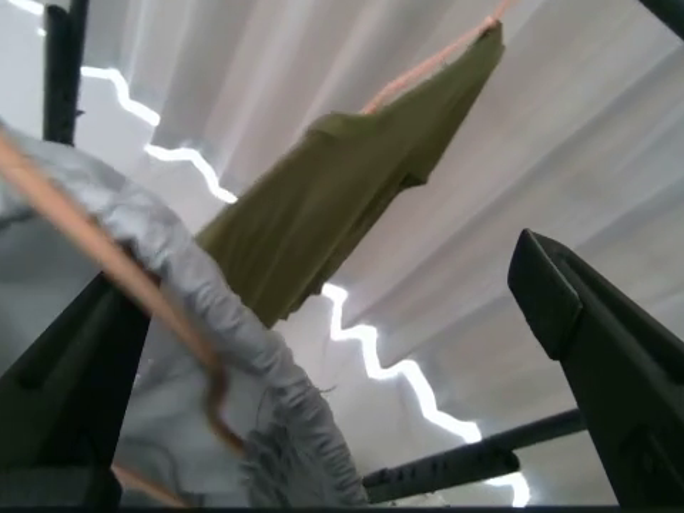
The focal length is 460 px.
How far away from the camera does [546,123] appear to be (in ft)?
2.97

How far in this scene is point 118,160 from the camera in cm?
136.3

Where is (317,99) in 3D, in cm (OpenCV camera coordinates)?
(-6.4, -39.5, 115.4)

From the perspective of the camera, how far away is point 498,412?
1385mm

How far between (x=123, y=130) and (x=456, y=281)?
3.731 feet

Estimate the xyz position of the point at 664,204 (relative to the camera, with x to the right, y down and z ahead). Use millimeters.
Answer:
(581, -94, 875)

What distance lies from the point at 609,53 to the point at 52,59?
85.0cm

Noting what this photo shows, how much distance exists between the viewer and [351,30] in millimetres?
1016

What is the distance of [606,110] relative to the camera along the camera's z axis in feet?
2.74

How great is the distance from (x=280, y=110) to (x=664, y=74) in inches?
32.64

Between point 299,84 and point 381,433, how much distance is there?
97.3 cm

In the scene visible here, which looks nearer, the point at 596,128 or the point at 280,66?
the point at 596,128

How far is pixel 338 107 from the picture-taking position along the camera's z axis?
1124 mm

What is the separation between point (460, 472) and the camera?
1.843 ft

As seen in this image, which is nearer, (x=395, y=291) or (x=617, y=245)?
(x=617, y=245)

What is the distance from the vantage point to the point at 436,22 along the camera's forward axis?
0.91 meters

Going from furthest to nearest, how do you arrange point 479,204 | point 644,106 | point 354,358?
point 354,358, point 479,204, point 644,106

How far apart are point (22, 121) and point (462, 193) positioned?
1241 mm

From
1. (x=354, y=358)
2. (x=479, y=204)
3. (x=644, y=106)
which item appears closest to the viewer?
(x=644, y=106)

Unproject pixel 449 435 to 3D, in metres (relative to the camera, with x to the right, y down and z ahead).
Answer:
(0.327, 0.548, 1.445)

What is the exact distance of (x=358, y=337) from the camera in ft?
4.68

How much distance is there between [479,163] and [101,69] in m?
1.28

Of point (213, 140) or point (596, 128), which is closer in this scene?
point (596, 128)
